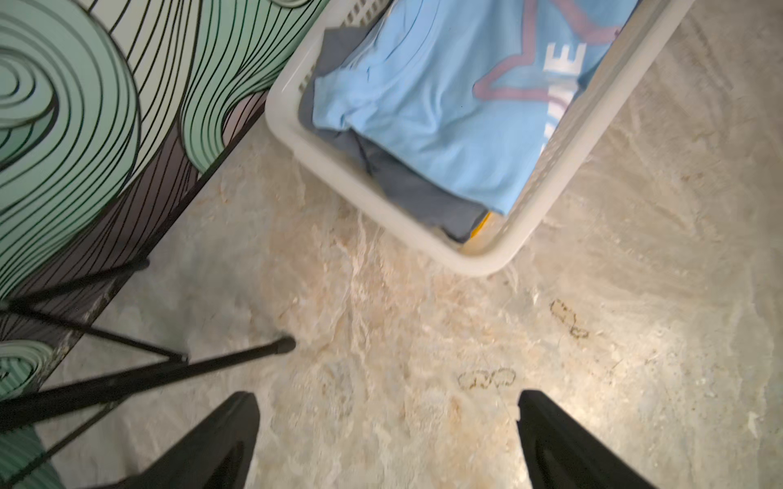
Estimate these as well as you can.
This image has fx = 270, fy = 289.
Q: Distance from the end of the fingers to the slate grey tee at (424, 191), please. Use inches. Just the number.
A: 7.2
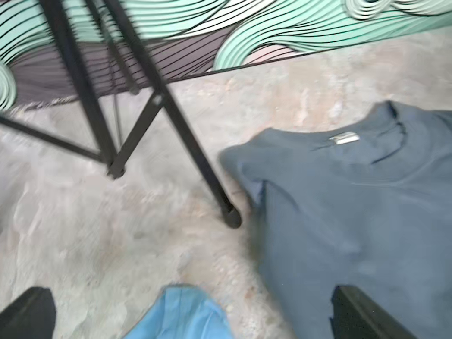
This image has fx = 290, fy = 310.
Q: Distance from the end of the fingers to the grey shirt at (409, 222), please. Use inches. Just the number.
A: 11.2
